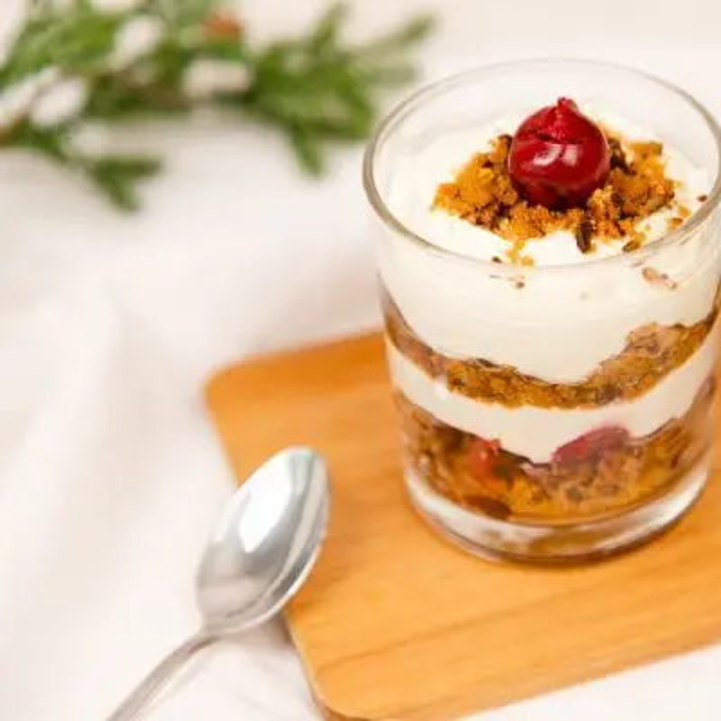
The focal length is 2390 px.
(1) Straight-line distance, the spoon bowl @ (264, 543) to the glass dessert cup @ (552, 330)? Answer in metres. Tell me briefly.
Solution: The Euclidean distance from the spoon bowl @ (264, 543) to the glass dessert cup @ (552, 330) measures 0.086 meters.
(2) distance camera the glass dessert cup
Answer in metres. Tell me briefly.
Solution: The distance from the camera to the glass dessert cup is 0.467 meters.
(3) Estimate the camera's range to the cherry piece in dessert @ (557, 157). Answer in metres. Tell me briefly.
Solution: From the viewpoint of this photo, the cherry piece in dessert @ (557, 157) is 0.473 meters away.
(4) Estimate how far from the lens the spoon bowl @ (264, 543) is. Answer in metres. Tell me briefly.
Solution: In camera coordinates, the spoon bowl @ (264, 543) has a depth of 0.507 meters.
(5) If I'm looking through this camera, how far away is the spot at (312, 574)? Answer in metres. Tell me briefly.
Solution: The spot at (312, 574) has a depth from the camera of 0.507 meters.
